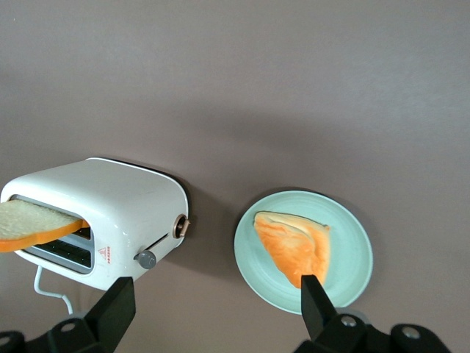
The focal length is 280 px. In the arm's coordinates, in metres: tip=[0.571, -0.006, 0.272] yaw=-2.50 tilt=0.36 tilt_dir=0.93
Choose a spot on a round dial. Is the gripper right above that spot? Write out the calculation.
Round dial: at (180, 226)
Where the gripper would land: (296, 171)
Error right in the picture ≈ -0.172 m
Error up in the picture ≈ -0.087 m
Picture right, in the arm's axes = (cos(yaw), sin(yaw)) = (cos(-2.50), sin(-2.50)) = (-0.801, -0.598)
Picture up, in the arm's axes = (-sin(yaw), cos(yaw)) = (0.598, -0.801)
Move = error right * picture right + error up * picture up = -0.172 * (-0.801, -0.598) + (-0.087) * (0.598, -0.801) = (0.086, 0.173) m
Target = tip + move = (0.571, -0.006) + (0.086, 0.173) = (0.657, 0.167) m
Distance to move = sqrt(0.086^2 + 0.173^2) = 0.193 m
Lined up (within 0.02 m)? 0.193 >= 0.02, so no
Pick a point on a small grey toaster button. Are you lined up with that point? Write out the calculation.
Small grey toaster button: at (145, 259)
Where the gripper would land: (296, 171)
Error right in the picture ≈ -0.159 m
Error up in the picture ≈ -0.087 m
Picture right, in the arm's axes = (cos(yaw), sin(yaw)) = (cos(-2.50), sin(-2.50)) = (-0.801, -0.598)
Picture up, in the arm's axes = (-sin(yaw), cos(yaw)) = (0.598, -0.801)
Move = error right * picture right + error up * picture up = -0.159 * (-0.801, -0.598) + (-0.087) * (0.598, -0.801) = (0.075, 0.165) m
Target = tip + move = (0.571, -0.006) + (0.075, 0.165) = (0.646, 0.159) m
Distance to move = sqrt(0.075^2 + 0.165^2) = 0.181 m
Lined up (within 0.02 m)? 0.181 >= 0.02, so no
